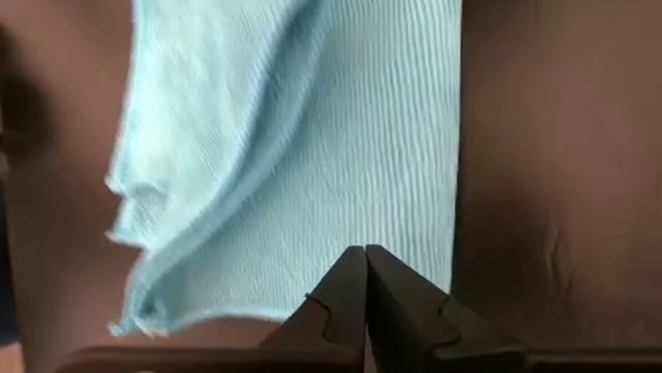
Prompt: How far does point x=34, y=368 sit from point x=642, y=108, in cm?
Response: ~30.0 cm

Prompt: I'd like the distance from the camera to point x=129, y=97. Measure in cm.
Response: ~18.9 cm

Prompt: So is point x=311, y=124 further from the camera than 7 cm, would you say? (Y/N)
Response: Y

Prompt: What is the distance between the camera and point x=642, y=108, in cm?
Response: ~12.0 cm

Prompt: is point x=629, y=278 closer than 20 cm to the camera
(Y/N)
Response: Y

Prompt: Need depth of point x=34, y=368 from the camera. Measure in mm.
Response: ~219 mm

